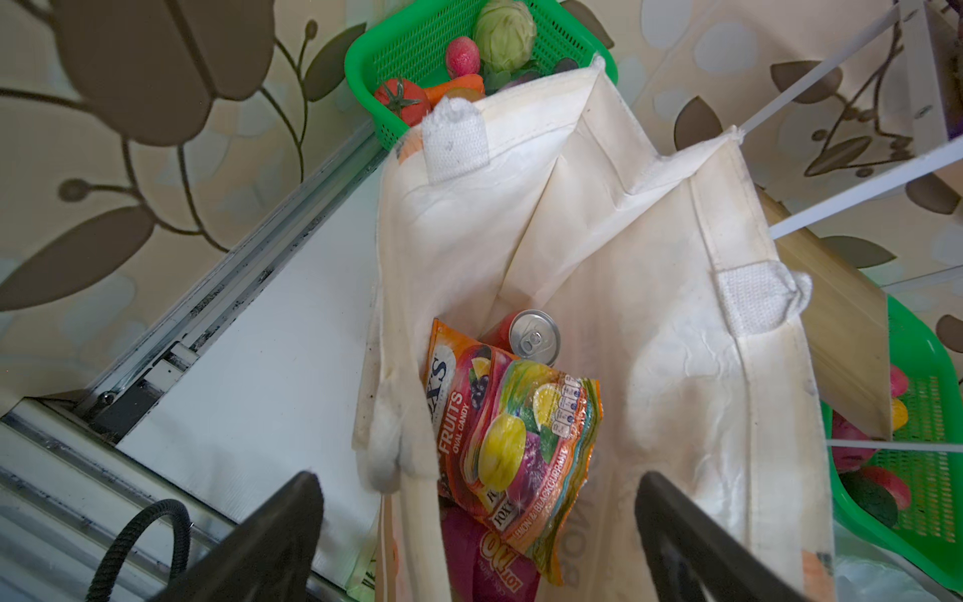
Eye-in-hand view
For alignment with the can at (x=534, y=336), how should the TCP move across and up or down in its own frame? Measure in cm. right 5.5, down 8.3
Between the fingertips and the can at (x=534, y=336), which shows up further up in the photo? the can at (x=534, y=336)
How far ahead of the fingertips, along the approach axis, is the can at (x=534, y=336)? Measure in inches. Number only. 8.2
